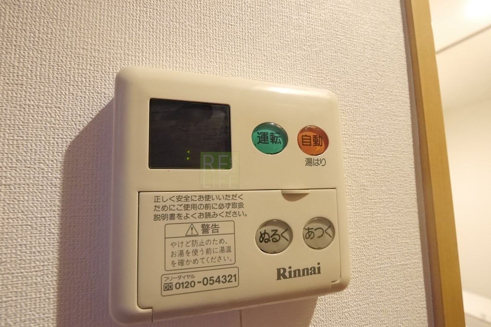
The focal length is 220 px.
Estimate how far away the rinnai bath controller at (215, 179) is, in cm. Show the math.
Edge pixels: (170, 69), (170, 318)
Physical size ≈ 14.0 cm
Size in the image = 318 − 69 = 249 px
Depth = focal length × physical size ÷ size in the image = 220 × 14.0 ÷ 249 = 12.4 cm
